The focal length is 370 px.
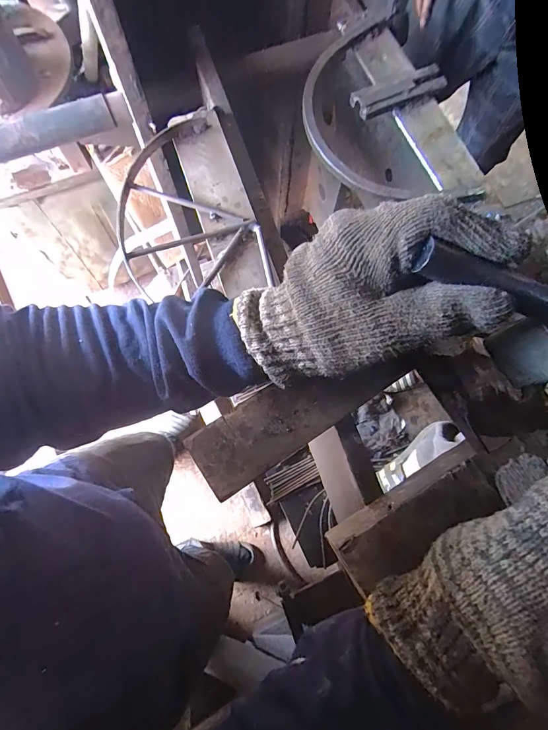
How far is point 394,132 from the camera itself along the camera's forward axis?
42.6 cm

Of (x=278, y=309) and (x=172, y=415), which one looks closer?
(x=278, y=309)

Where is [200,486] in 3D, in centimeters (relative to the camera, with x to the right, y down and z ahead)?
(-24.0, 39.7, 119.8)

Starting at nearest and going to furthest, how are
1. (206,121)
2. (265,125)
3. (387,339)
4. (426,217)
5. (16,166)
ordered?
1. (426,217)
2. (387,339)
3. (206,121)
4. (265,125)
5. (16,166)

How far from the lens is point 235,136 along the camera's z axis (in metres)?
0.392

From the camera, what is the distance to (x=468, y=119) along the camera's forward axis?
91.4 cm

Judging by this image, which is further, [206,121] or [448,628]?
[206,121]

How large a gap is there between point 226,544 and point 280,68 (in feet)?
3.833

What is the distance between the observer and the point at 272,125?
0.573m

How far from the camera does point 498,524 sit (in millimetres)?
170

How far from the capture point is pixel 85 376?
251 millimetres

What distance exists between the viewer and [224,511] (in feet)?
3.858

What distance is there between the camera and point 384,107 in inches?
14.63

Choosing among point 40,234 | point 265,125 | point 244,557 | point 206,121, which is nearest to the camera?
point 206,121

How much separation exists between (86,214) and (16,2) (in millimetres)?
459

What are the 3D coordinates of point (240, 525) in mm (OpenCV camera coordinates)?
(-106, 509, 1164)

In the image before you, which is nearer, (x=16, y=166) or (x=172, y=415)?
(x=16, y=166)

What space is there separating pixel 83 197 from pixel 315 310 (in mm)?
965

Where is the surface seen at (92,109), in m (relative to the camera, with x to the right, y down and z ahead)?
(-0.197, -0.277, 0.398)

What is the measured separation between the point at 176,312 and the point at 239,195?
16.4 cm

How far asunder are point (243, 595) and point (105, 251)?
3.672ft

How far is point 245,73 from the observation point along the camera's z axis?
1.432ft

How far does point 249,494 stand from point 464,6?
126.7cm
